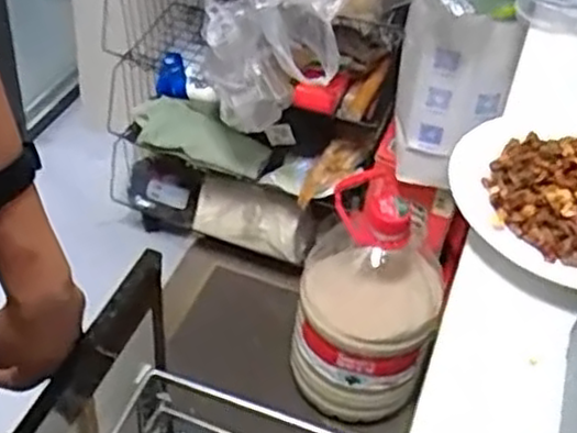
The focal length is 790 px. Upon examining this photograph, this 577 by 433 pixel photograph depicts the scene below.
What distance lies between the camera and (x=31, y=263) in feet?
1.65

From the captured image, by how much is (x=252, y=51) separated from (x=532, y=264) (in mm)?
743

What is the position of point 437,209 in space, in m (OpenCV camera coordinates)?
(0.240, -0.012, 1.291)

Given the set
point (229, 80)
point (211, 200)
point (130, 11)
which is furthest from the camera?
point (211, 200)

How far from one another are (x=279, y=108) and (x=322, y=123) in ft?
0.36

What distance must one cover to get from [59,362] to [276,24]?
2.261 ft

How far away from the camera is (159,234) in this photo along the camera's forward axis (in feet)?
5.38

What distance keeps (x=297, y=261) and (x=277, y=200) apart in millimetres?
146

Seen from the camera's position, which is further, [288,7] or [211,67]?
[211,67]

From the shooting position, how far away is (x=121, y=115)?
4.878 ft

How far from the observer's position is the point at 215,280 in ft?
5.29

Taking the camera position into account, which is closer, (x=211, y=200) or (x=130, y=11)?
(x=130, y=11)

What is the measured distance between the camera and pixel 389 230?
3.824 ft

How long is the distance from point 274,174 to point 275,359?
14.23 inches

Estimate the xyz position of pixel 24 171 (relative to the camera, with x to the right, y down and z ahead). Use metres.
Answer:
(-0.172, -0.029, 0.507)

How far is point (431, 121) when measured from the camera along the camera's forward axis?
1142mm

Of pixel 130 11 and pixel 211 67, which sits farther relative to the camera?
pixel 130 11

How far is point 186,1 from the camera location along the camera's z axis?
1.53 m

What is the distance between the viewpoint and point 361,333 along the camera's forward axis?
1194 mm

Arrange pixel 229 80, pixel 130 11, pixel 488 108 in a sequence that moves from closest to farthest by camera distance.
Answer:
pixel 488 108 < pixel 229 80 < pixel 130 11

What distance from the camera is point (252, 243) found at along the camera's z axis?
1.51 m

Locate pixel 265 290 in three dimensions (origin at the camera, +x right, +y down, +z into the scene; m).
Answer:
(-0.046, 0.147, 1.575)

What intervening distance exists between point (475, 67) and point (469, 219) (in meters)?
0.54
